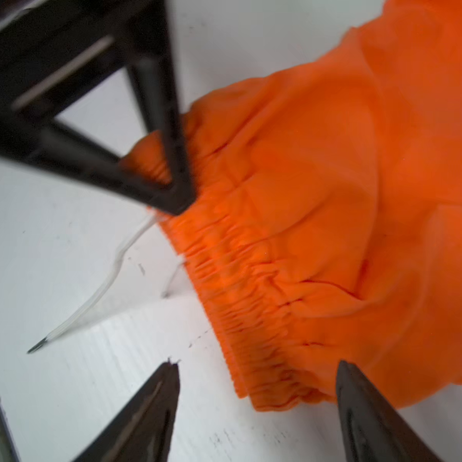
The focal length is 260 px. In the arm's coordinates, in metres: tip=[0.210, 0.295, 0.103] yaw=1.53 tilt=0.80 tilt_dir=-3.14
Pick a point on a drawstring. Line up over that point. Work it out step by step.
Drawstring: at (105, 287)
Spot straight below the gripper: (256, 361)
Offset right in the picture ~ -0.118 m
Offset up in the picture ~ 0.042 m
Picture right, in the arm's axes = (cos(yaw), sin(yaw)) = (cos(1.53), sin(1.53)) = (0.041, 0.999)
Picture up, in the arm's axes = (-sin(yaw), cos(yaw)) = (-0.999, 0.041)
Move = offset right * picture right + offset up * picture up = -0.118 * (0.041, 0.999) + 0.042 * (-0.999, 0.041) = (-0.047, -0.116) m
Goal = tip + move = (0.210, 0.295) + (-0.047, -0.116) = (0.163, 0.179) m
Length of the move = sqrt((-0.047)**2 + (-0.116)**2) = 0.125 m
Lined up before moving (within 0.02 m)? 0.125 >= 0.02, so no
